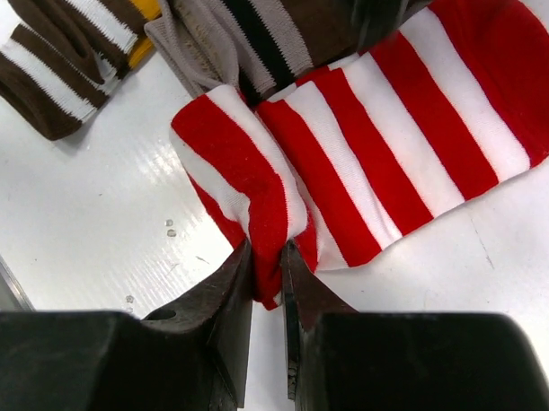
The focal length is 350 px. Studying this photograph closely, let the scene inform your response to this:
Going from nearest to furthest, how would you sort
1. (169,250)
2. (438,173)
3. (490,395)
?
(490,395) < (438,173) < (169,250)

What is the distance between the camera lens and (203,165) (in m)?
0.134

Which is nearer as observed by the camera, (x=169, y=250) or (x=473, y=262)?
(x=473, y=262)

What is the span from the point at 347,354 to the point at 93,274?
0.176 m

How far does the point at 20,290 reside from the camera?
0.600 feet

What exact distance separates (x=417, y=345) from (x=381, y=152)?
13.0cm

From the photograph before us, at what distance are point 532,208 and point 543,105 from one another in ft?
0.141

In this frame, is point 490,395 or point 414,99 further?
point 414,99

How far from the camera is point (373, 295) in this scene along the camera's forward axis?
0.510 ft

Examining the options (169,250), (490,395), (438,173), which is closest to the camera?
(490,395)

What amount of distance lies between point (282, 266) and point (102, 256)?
107 millimetres

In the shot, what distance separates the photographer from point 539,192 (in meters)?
0.148

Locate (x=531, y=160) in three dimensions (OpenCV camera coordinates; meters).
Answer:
(0.108, -0.019, 0.145)

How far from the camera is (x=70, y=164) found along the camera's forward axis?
184mm

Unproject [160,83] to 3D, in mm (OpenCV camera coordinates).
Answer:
(-58, -62, 180)

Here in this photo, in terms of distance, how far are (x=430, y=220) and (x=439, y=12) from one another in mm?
90

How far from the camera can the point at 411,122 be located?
0.151 metres

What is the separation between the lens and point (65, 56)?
0.168m

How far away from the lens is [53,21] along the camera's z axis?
17.2 centimetres

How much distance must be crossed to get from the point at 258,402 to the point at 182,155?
115 mm

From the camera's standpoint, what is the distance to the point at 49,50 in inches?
7.19

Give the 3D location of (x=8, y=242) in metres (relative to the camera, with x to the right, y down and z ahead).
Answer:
(-0.140, 0.020, 0.186)
